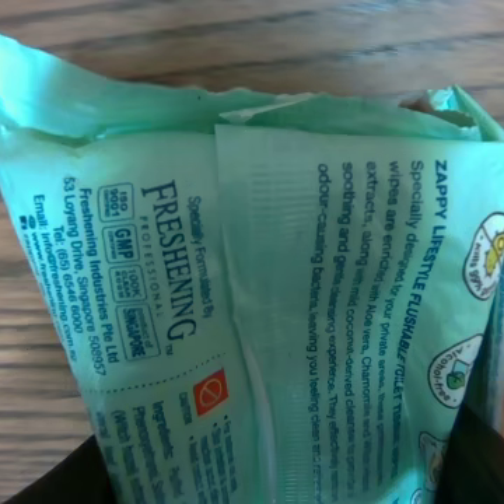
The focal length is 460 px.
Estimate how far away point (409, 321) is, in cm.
6.5
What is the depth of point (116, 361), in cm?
6.2
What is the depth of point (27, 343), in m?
0.10
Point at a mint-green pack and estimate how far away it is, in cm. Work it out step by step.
Location: (262, 231)
Endpoints: (29, 264), (487, 320)
Size in the image = sqrt((487 - 29)**2 + (320 - 264)**2) = 461 px
Physical size ~ 6.2 cm
Distance from the camera = focal length * physical size / size in the image = 460 * 6.2 / 461 = 6.2 cm
